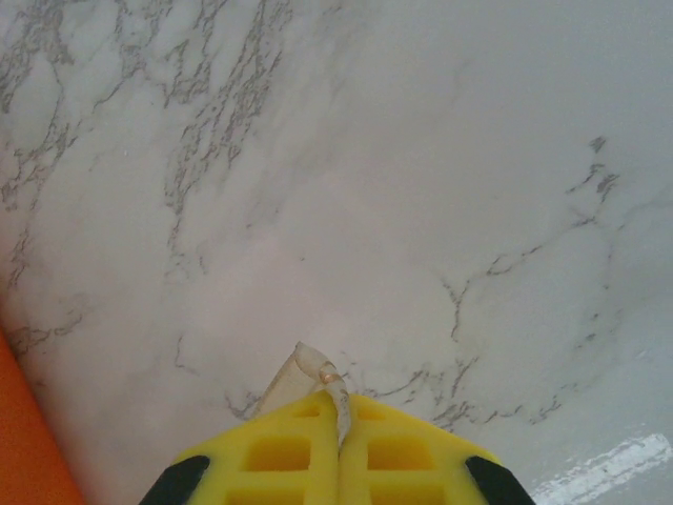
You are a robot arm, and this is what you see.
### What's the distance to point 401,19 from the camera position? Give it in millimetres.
Around 116 mm.

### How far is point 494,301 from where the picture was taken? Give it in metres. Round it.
The camera is 0.12 m from point 494,301.

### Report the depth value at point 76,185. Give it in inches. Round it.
Point 76,185 sits about 7 in away.

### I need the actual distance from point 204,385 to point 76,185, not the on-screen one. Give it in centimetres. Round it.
~10 cm

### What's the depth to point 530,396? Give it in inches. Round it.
It's 5 in away.

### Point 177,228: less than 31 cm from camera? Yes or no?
yes

